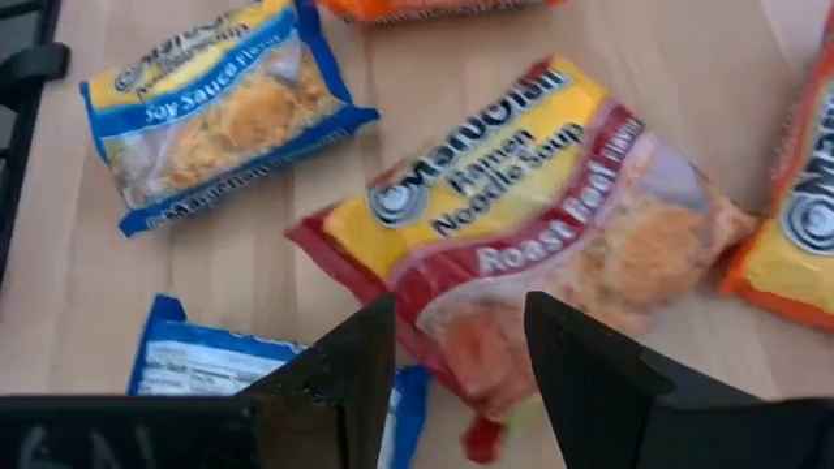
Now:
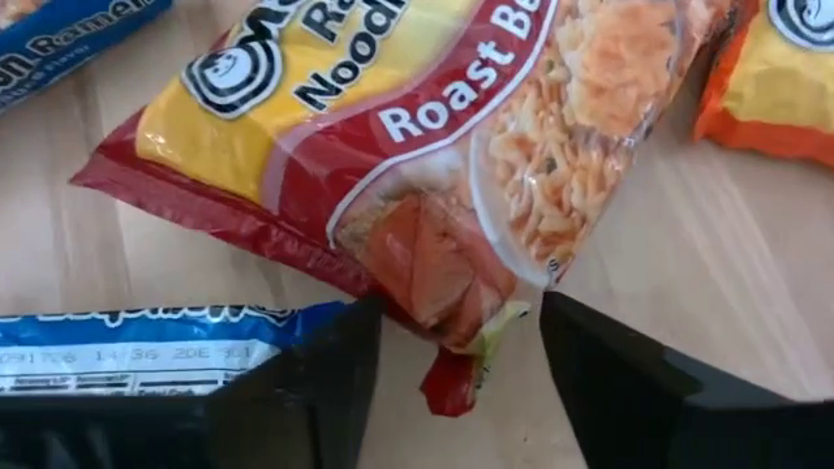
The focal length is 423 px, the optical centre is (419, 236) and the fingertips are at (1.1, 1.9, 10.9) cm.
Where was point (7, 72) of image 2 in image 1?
[253, 174]
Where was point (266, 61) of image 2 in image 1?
[418, 198]
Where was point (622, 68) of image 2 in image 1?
[651, 253]
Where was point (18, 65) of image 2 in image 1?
[260, 171]
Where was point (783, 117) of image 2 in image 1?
[790, 294]
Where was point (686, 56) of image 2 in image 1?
[705, 253]
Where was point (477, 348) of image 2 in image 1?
[506, 418]
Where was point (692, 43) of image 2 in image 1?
[711, 246]
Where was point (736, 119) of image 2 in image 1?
[754, 288]
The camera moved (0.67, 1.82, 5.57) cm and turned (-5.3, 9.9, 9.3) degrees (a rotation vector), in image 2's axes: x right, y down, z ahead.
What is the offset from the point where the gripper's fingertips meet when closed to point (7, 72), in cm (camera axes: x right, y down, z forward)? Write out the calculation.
Same point in image 1: (253, 174)
Lens distortion: small
With the camera's turn undone = (253, 174) rotated by (5.3, -9.9, -9.3) degrees = (146, 163)
Disparity in x = 146 - 7 = 139 px
Pixels from centre = 146 - 419 = -273 px
Depth = (focal length * move right - pixels from centre * move ahead) / disparity = (423 * 0.67 - (-273) * 5.57) / 139 = (283.41 - (-1520.61)) / 139 = 1804.02 / 139 = 13.0 cm
Right of the camera ≈ -12.8 cm
Down from the camera ≈ -5.1 cm
From the fingertips = (right, down, depth) - fingertips = (-12.8, -5.1, 13.0) - (1.1, 1.9, 10.9) = (-13.9, -7.0, 2.1) cm
Between the fingers? no
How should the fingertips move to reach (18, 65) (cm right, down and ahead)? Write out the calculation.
Same point in image 1: (260, 171)
Lens distortion: small
With the camera's turn undone = (260, 171) rotated by (5.3, -9.9, -9.3) degrees = (153, 159)
Disparity in x = 153 - 18 = 135 px
Pixels from centre = 153 - 419 = -266 px
Depth = (focal length * move right - pixels from centre * move ahead) / disparity = (423 * 0.67 - (-266) * 5.57) / 135 = (283.41 - (-1481.62)) / 135 = 1765.03 / 135 = 13.1 cm
Right of the camera = (x - centre x) * depth / focal length = (18 - 419) * 13.1 / 423 = -12.4 cm
Down from the camera = (y - centre y) * depth / focal length = (65 - 236) * 13.1 / 423 = -5.3 cm
From the fingertips = (right, down, depth) - fingertips = (-12.4, -5.3, 13.1) - (1.1, 1.9, 10.9) = (-13.5, -7.2, 2.2) cm
Between the fingers? no
